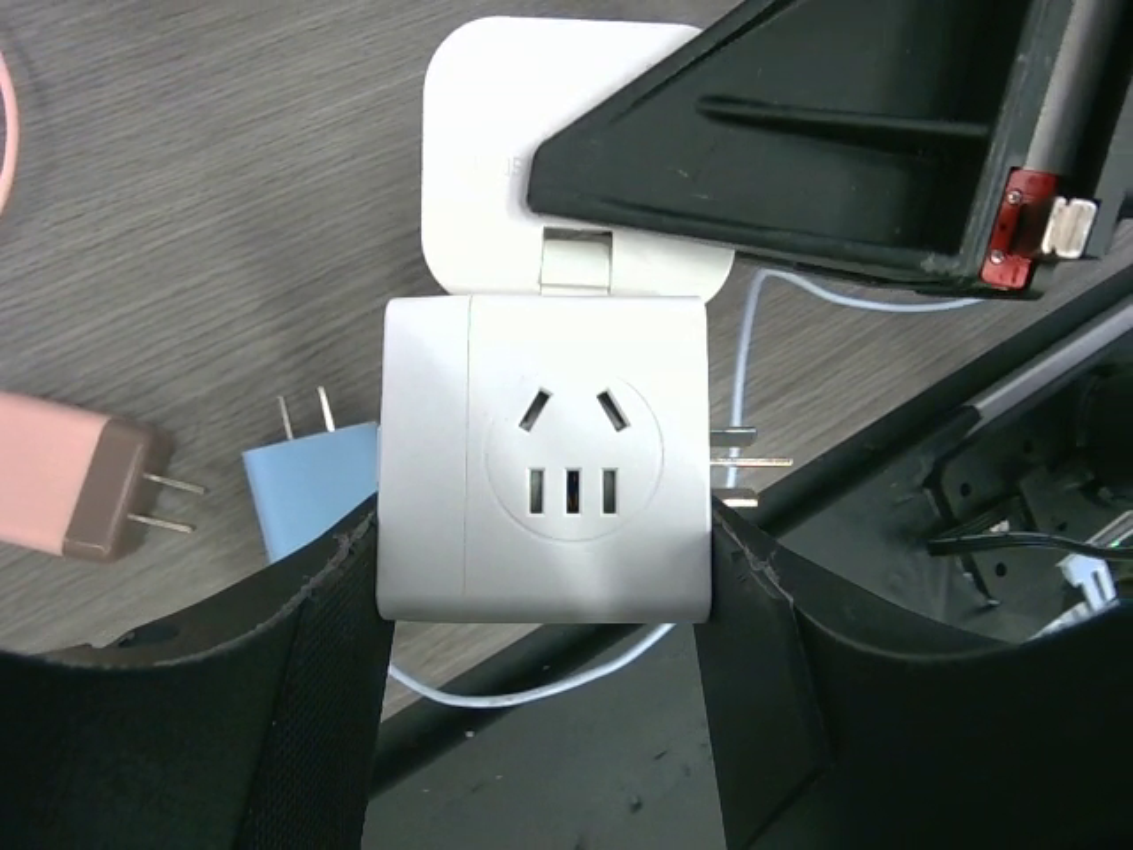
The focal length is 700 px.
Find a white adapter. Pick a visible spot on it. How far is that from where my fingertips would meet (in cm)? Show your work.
Where the fingertips would meet: at (552, 514), depth ≈ 14.9 cm
White adapter: at (544, 496), depth ≈ 11.9 cm
Ahead = object depth - fingertip depth = 11.9 - 14.9 = -3.0 cm
Right of the fingertips ≈ -0.1 cm
Down from the fingertips ≈ -0.7 cm
Straight-line distance = √(ahead² + right² + down²) = √((-3.0)² + (-0.1)² + (-0.7)²) = 3.1 cm
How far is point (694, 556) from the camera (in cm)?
12.1
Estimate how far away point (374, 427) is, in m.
0.218
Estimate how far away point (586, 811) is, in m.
0.255
